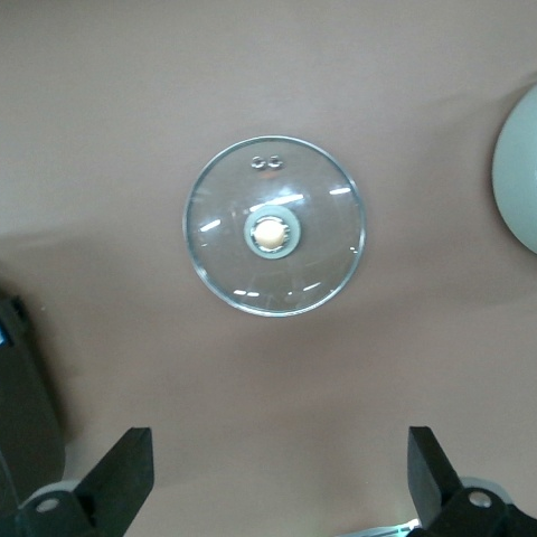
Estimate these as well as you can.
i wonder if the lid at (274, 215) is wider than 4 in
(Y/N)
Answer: Y
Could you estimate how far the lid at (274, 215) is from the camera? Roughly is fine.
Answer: 21 in
